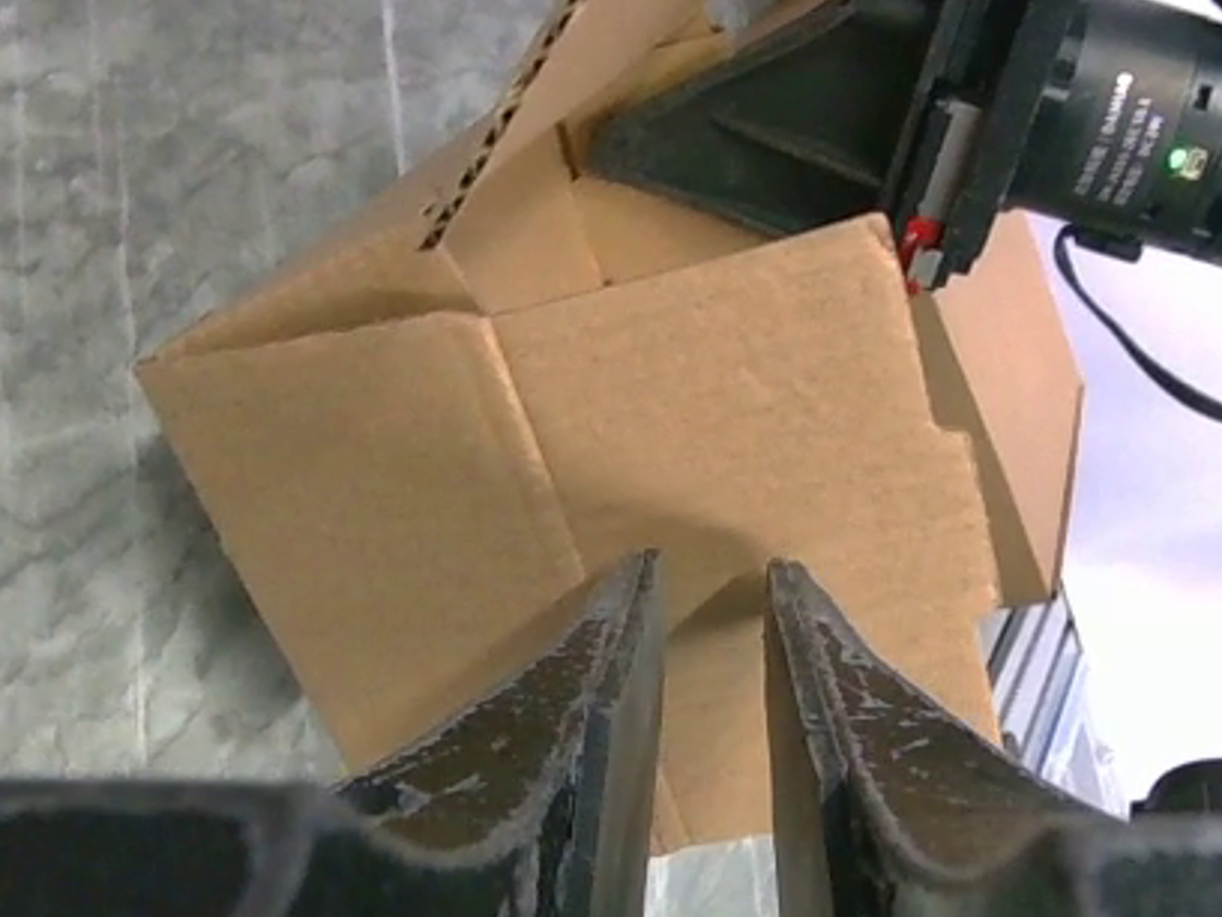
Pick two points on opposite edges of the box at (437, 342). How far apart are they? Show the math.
Real size ≈ 9.9 cm
Endpoints: (154, 407), (887, 241)
Size in the image = sqrt((887 - 154)^2 + (407 - 241)^2) = 752 px
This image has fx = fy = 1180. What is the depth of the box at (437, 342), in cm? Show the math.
Distance from the camera = focal length * real size / size in the image = 1180 * 9.9 / 752 = 15.5 cm
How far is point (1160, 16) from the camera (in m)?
0.27
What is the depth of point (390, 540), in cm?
16.2
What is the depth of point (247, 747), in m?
0.22
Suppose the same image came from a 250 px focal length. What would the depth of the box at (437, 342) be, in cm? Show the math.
Distance from the camera = focal length * real size / size in the image = 250 * 9.9 / 752 = 3.3 cm
